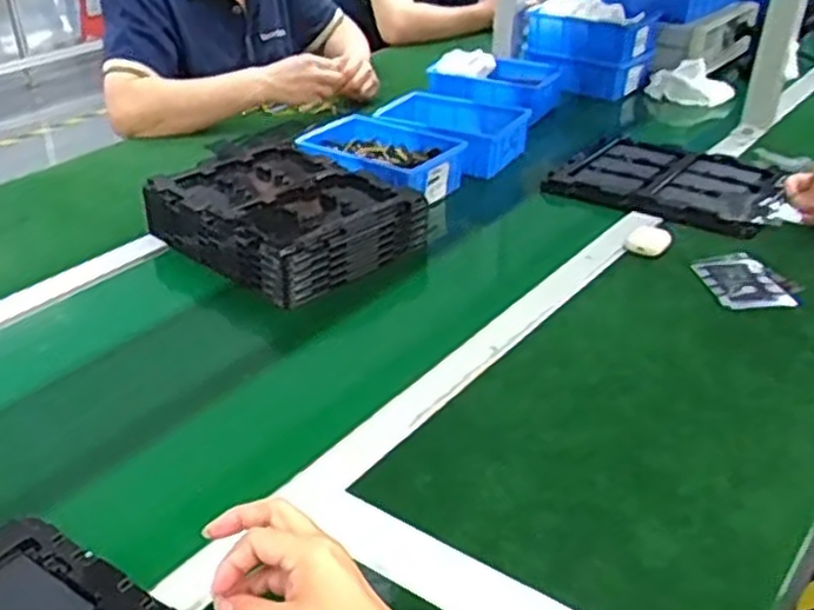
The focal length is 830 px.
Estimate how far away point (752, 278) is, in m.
0.899
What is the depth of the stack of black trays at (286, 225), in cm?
99.6
